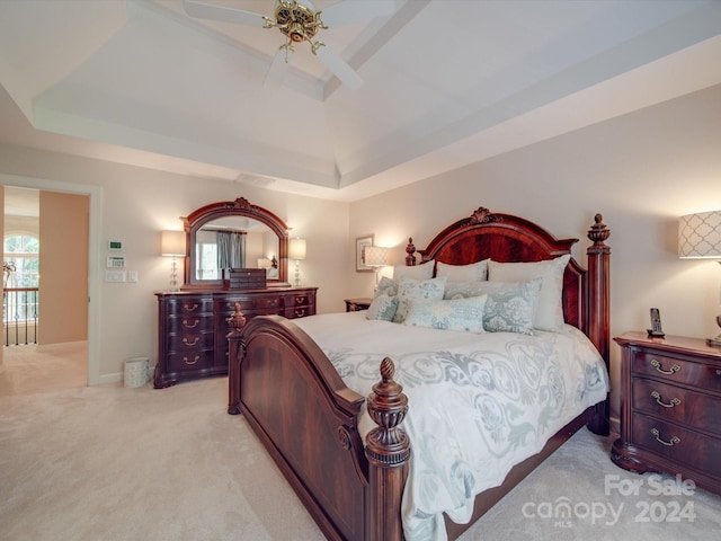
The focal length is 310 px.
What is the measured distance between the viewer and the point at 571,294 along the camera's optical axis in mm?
2510

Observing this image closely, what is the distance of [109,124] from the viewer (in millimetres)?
2887

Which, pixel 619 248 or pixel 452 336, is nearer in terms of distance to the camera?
pixel 452 336

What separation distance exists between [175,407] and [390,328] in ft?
7.00

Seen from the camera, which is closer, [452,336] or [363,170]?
[452,336]

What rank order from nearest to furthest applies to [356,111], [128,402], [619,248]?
[619,248], [128,402], [356,111]

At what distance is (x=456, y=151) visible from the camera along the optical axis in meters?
3.03

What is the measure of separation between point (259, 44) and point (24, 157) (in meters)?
2.58

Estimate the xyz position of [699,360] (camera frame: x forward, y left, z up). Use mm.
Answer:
(1635, -1813, -480)

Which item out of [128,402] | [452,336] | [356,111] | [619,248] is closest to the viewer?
[452,336]

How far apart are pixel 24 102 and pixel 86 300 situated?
12.7 ft

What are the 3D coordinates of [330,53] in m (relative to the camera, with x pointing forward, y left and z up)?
(2.07, 0.20, 1.47)

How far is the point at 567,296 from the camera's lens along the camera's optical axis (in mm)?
2537

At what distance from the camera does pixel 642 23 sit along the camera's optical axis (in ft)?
5.86

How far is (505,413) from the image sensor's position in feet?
4.54

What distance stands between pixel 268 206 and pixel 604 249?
3.85 meters

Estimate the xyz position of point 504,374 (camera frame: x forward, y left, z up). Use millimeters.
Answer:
(1492, -702, -509)

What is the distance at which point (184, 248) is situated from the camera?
3633mm

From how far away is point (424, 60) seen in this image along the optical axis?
253 cm

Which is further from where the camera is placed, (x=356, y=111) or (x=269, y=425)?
(x=356, y=111)

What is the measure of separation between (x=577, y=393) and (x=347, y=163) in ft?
11.4

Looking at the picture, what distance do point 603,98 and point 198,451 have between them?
3.69 meters

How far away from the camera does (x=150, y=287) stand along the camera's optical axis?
11.9 ft
